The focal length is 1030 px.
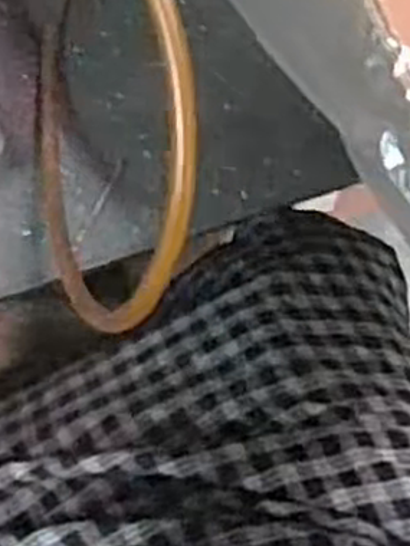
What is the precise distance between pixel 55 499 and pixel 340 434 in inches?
7.05

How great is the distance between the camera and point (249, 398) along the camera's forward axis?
0.64 metres

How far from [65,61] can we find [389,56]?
36.4 centimetres

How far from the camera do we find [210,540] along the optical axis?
22.43 inches

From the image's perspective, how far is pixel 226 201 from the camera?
686 millimetres

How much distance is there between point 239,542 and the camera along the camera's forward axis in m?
0.57

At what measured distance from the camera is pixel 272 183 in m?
0.69

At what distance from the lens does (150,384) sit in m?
0.68

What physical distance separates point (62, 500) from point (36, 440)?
0.05 metres

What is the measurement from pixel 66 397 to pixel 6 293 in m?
0.09

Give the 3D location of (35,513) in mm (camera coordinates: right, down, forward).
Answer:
(-103, 144, 657)

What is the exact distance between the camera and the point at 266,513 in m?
0.59

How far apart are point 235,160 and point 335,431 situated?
0.19 metres

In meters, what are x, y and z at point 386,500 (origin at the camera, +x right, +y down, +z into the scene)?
(0.097, 0.120, 0.575)

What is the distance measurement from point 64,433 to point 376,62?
38.2cm

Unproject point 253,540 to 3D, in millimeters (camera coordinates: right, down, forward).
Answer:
(26, 138, 566)

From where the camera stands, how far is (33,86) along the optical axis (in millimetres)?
690

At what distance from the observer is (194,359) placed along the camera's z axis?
2.214 feet
